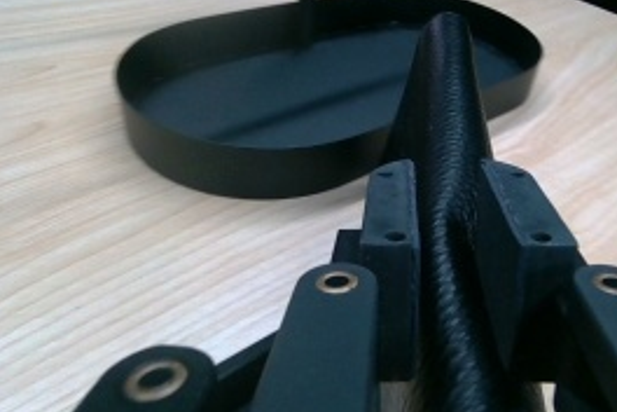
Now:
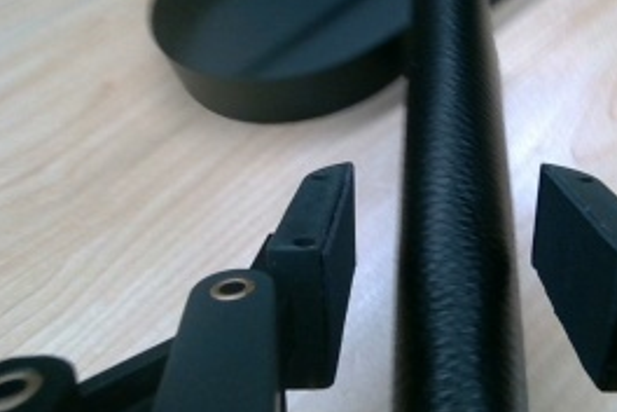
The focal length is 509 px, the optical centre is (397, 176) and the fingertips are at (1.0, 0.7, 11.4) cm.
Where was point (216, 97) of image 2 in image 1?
[167, 155]
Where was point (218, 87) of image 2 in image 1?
[175, 145]
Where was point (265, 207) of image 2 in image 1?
[196, 273]
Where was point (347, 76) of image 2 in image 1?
[312, 164]
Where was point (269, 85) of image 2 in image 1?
[233, 152]
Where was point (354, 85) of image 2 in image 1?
[314, 176]
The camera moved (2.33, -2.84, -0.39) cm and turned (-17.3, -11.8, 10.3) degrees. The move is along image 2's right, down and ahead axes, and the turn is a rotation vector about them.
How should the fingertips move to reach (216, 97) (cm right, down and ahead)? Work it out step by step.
In image 1: (167, 155)
Lens distortion: small
Corrected for the turn = (167, 155) rotated by (17.3, 11.8, -10.3) degrees = (263, 34)
Shift in y = 34 - 97 = -63 px
Pixels from centre = 34 - 176 = -142 px
Depth = (focal length * move down - pixels from centre * move ahead) / shift = (509 * (-2.84) - (-142) * (-0.39)) / (-63) = (-1445.56 - 55.38) / (-63) = -1500.94 / (-63) = 23.8 cm
Right of the camera = (x - centre x) * depth / focal length = (216 - 397) * 23.8 / 509 = -8.5 cm
Down from the camera = (y - centre y) * depth / focal length = (97 - 176) * 23.8 / 509 = -3.7 cm
From the fingertips = (right, down, depth) - fingertips = (-8.5, -3.7, 23.8) - (1.0, 0.7, 11.4) = (-9.5, -4.4, 12.4) cm
Between the fingers? no
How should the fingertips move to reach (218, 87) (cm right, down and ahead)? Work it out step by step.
In image 1: (175, 145)
Lens distortion: small
Corrected for the turn = (175, 145) rotated by (17.3, 11.8, -10.3) degrees = (267, 23)
Shift in y = 23 - 87 = -64 px
Pixels from centre = 23 - 176 = -153 px
Depth = (focal length * move down - pixels from centre * move ahead) / shift = (509 * (-2.84) - (-153) * (-0.39)) / (-64) = (-1445.56 - 59.67) / (-64) = -1505.23 / (-64) = 23.5 cm
Right of the camera = (x - centre x) * depth / focal length = (218 - 397) * 23.5 / 509 = -8.3 cm
Down from the camera = (y - centre y) * depth / focal length = (87 - 176) * 23.5 / 509 = -4.1 cm
From the fingertips = (right, down, depth) - fingertips = (-8.3, -4.1, 23.5) - (1.0, 0.7, 11.4) = (-9.3, -4.8, 12.1) cm
Between the fingers? no
